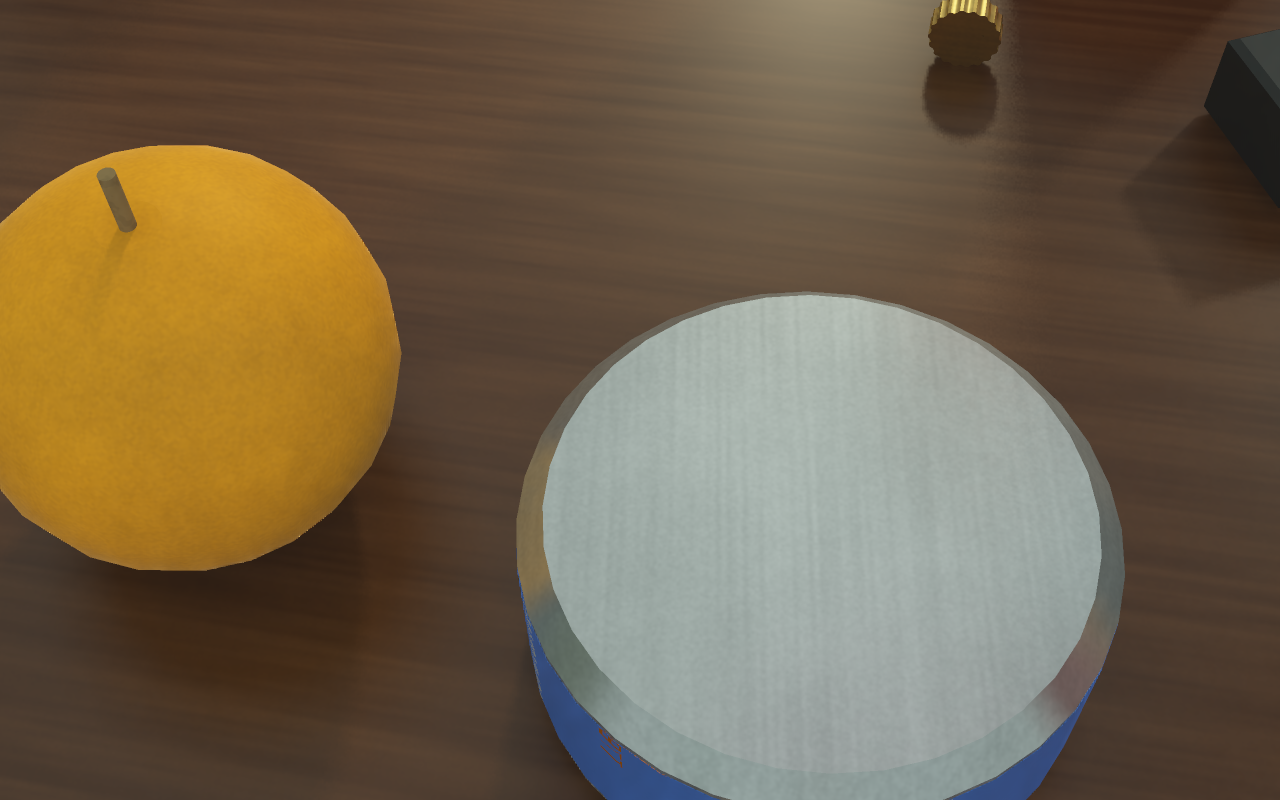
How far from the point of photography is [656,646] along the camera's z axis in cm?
20.6

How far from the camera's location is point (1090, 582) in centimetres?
21.0

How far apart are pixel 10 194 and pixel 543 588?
0.513 ft

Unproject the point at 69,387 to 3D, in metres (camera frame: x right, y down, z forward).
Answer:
(-0.076, -0.002, 0.210)

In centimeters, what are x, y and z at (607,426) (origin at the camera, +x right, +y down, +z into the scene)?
(-0.5, 0.4, 22.7)

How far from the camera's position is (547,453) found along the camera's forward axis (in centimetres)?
22.6

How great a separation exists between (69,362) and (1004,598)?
0.423ft

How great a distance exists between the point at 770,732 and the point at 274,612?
9.1cm

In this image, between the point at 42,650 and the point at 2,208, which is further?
the point at 2,208

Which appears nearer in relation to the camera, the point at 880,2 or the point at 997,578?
the point at 997,578

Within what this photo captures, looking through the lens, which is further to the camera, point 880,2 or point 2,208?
point 880,2

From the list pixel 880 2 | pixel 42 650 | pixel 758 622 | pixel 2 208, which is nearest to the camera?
pixel 758 622

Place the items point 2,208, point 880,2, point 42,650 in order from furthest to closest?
point 880,2
point 2,208
point 42,650

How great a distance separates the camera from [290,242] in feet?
0.729

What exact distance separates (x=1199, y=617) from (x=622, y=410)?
0.320 feet

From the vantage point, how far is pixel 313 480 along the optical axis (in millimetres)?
227

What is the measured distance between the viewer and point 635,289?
287 millimetres

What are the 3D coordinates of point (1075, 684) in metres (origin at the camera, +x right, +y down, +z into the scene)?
(0.057, 0.037, 0.204)

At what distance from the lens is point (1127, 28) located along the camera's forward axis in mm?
325

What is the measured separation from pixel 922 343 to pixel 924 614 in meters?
0.045

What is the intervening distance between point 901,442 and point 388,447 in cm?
9.1

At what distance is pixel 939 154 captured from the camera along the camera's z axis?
30.5 centimetres

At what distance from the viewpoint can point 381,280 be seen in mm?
241
